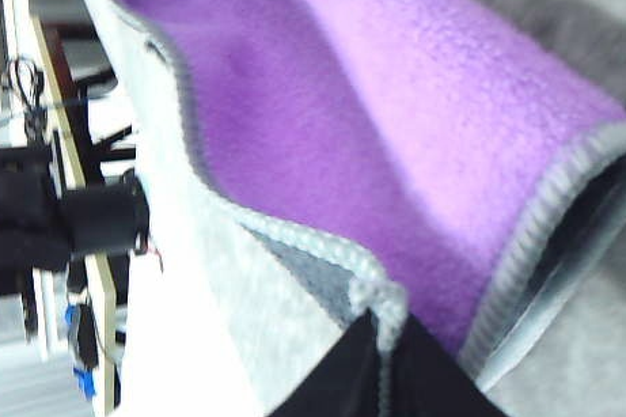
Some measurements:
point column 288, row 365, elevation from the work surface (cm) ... 0.0
